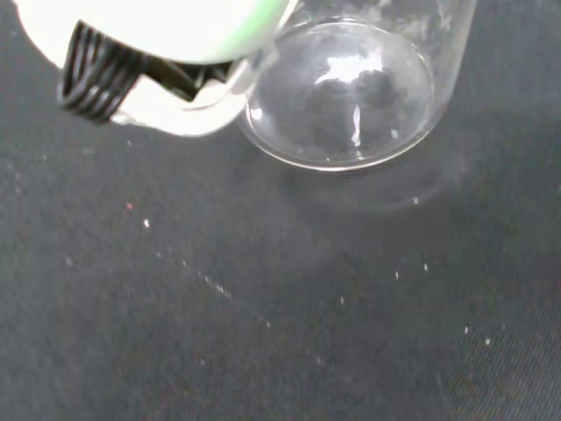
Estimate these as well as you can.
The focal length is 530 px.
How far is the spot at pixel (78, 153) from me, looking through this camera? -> It's about 172 millimeters away.
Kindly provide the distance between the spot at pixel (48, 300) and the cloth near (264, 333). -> Roughly 58 millimeters in a straight line.
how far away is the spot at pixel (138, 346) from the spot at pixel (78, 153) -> My estimate is 71 millimeters.
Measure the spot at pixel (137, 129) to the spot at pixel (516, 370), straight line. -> Somewhere around 131 millimeters.
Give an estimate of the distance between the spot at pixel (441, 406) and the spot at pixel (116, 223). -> Straight line: 100 millimeters.
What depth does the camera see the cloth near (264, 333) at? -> The camera is 135 millimeters from the cloth near (264, 333).
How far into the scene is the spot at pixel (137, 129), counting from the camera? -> 177 millimeters, roughly.
